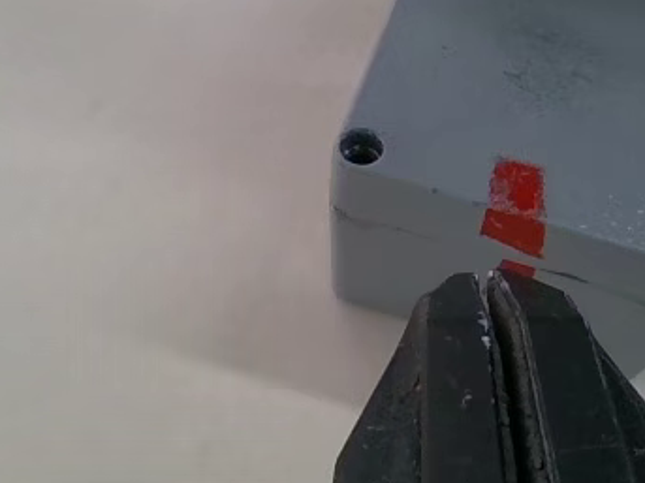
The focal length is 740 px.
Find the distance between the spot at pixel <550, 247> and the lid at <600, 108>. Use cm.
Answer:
2.9 centimeters
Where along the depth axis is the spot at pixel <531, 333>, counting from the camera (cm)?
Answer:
7.2 centimeters
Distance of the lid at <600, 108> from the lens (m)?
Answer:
0.130 meters
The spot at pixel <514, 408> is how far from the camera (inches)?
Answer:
2.7 inches
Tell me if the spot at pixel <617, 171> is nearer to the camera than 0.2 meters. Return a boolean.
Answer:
true
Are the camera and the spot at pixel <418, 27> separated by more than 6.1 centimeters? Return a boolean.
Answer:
true
